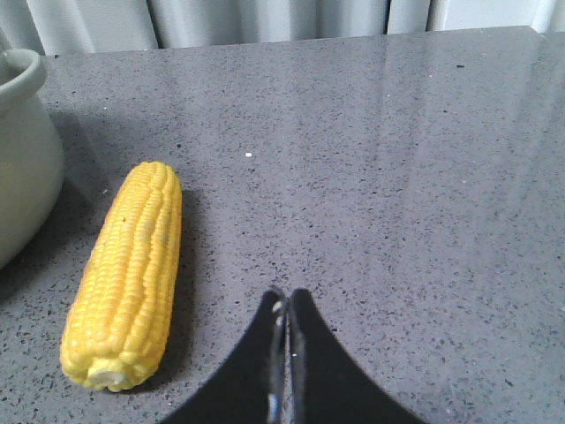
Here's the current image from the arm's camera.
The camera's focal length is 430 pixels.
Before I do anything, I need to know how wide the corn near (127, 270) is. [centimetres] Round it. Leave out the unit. 5
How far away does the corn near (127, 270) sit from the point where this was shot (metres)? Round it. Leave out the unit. 0.23
